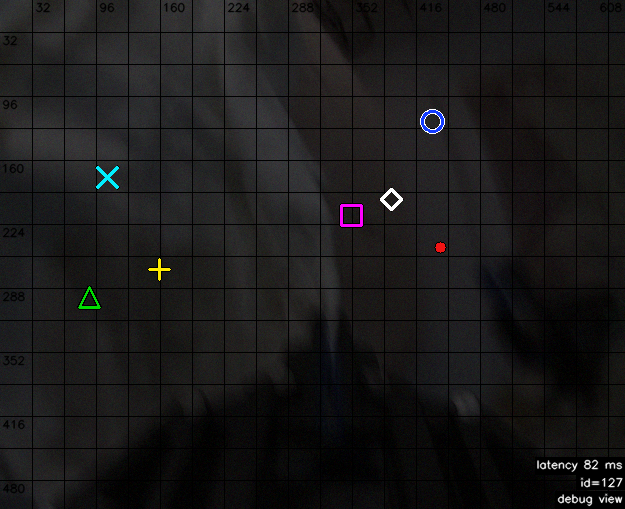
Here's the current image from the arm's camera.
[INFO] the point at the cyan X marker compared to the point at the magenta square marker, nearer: the point at the cyan X marker
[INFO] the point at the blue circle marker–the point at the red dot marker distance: 62.1 cm
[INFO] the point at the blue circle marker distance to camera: 121.4 cm
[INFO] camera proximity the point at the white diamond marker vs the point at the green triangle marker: the point at the green triangle marker
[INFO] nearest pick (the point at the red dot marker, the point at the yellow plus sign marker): the point at the yellow plus sign marker
